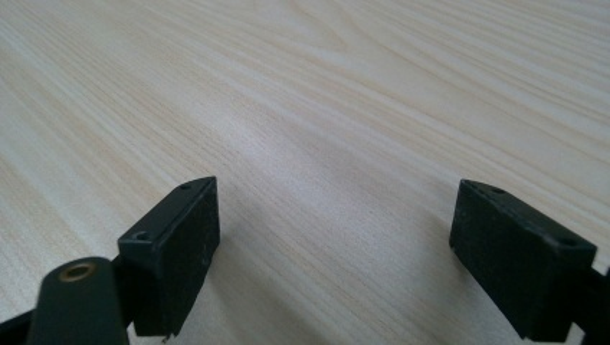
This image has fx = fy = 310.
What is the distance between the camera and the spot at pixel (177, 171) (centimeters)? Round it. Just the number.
12

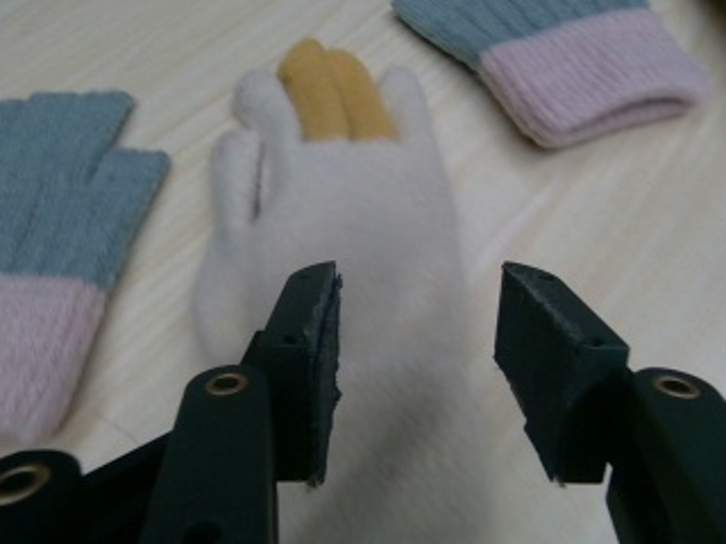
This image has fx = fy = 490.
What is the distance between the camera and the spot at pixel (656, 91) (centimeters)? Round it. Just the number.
18

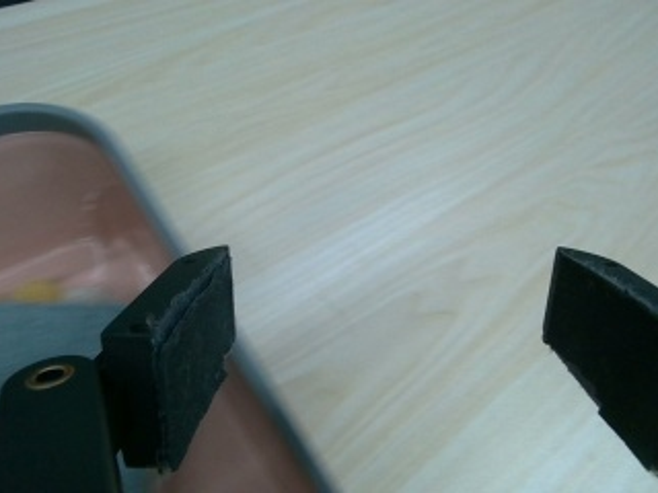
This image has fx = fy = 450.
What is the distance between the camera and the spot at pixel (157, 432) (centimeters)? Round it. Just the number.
7

